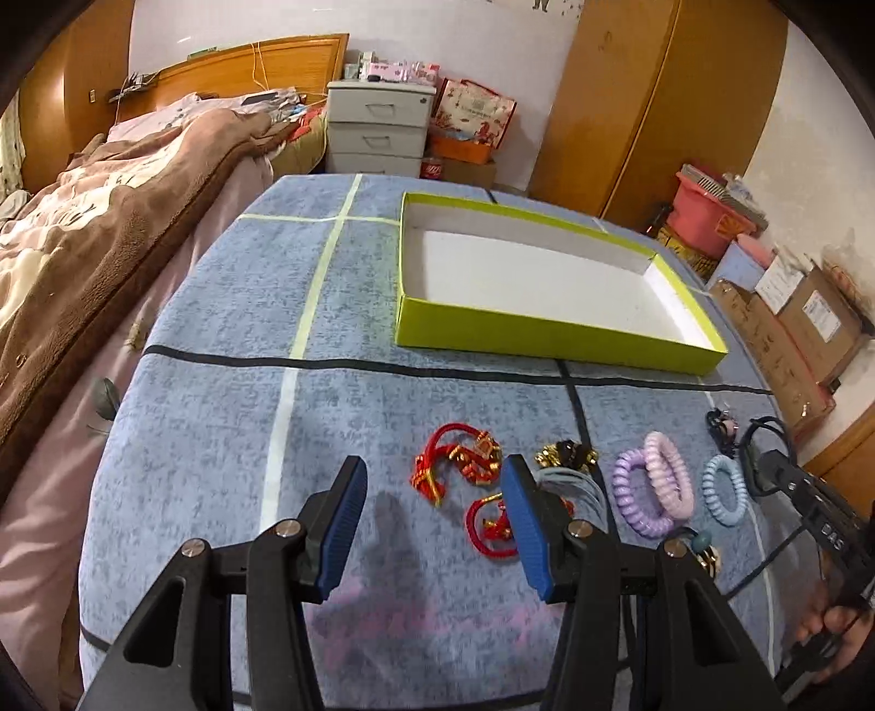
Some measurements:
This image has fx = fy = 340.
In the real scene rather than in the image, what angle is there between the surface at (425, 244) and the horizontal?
1 degree.
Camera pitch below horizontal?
47 degrees.
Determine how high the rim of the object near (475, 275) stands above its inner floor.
3.1 cm.
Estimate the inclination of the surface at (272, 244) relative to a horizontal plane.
0 degrees.
